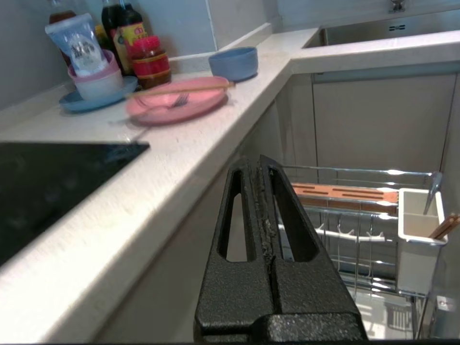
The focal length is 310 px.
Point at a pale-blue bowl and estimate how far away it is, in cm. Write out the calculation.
Location: (233, 63)
Opposite edges: (211, 70), (257, 60)
Apparent size = √((257 - 211)² + (70 - 60)²) = 47 px
Real size ≈ 10.3 cm
Depth = focal length × real size / apparent size = 310 × 10.3 / 47 = 67.9 cm
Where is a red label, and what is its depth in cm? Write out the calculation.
Location: (151, 66)
Opposite edges: (134, 70), (169, 63)
Apparent size = √((169 - 134)² + (70 - 63)²) = 36 px
Real size ≈ 8.8 cm
Depth = focal length × real size / apparent size = 310 × 8.8 / 36 = 75.8 cm
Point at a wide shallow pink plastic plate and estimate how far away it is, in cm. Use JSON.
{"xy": [149, 110], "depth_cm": 58.2}
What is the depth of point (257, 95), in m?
0.587
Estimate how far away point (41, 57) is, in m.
0.822
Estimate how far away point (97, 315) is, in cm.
26.8
